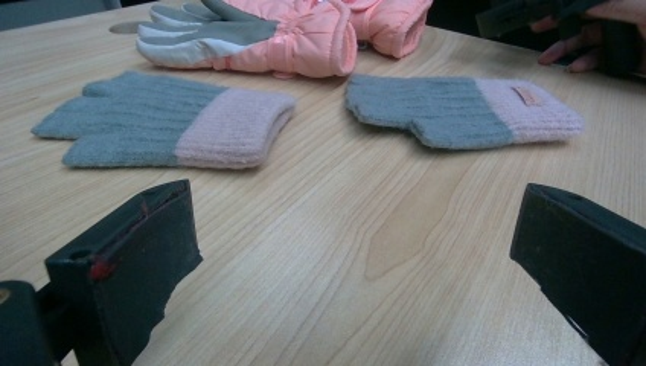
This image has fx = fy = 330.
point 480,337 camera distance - 12.7cm.
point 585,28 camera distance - 31.6cm.
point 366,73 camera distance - 30.5cm.
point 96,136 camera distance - 20.4cm.
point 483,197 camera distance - 18.6cm.
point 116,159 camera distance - 19.0cm.
